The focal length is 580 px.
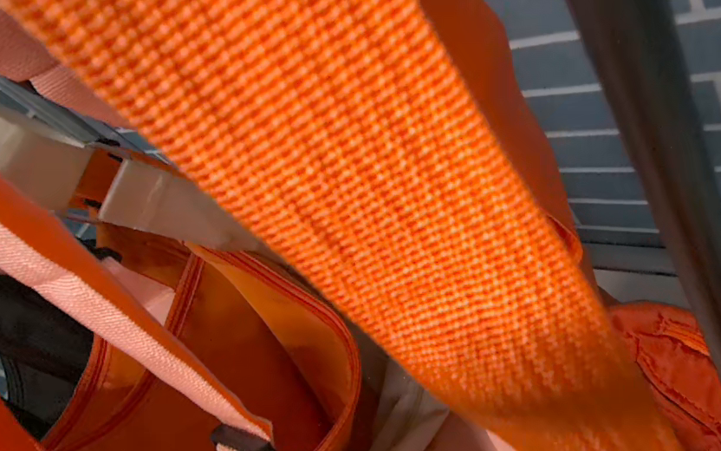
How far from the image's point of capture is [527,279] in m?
0.084

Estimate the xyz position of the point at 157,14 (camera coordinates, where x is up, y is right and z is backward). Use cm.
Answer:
(2.2, -2.2, -7.1)

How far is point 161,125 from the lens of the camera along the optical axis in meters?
0.078

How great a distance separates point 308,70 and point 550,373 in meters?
0.058

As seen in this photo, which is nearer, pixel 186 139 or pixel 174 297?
pixel 186 139

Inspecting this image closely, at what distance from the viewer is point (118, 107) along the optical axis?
0.253ft

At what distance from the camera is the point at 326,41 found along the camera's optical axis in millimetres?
71

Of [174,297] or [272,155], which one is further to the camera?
[174,297]

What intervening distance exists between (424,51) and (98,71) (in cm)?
3.7

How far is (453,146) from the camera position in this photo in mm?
75

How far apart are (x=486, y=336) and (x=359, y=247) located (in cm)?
2.5

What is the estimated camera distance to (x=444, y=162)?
0.077 metres

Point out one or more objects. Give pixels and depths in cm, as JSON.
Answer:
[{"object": "post", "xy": [599, 15], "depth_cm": 8.2}]

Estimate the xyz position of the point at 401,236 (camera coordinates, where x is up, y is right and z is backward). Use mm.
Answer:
(-1, 7, -84)

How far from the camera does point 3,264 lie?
238 millimetres

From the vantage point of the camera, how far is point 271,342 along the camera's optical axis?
0.522 meters
